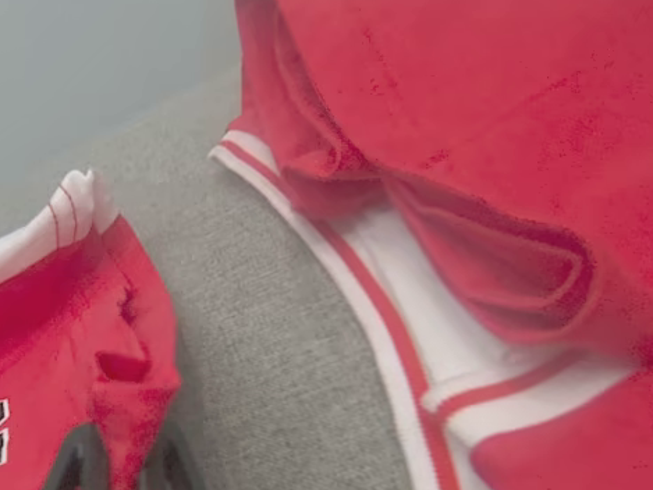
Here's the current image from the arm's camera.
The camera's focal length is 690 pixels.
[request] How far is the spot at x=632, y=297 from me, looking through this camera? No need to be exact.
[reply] 11 centimetres or so.
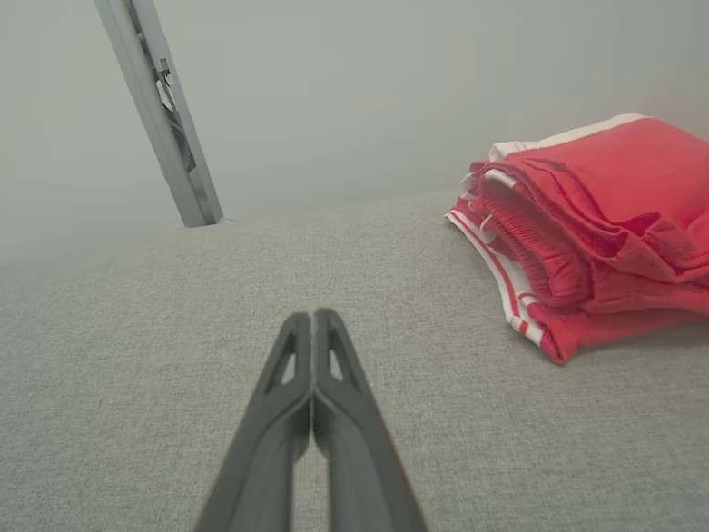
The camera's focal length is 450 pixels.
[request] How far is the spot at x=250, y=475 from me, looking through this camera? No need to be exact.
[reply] 6 centimetres or so.
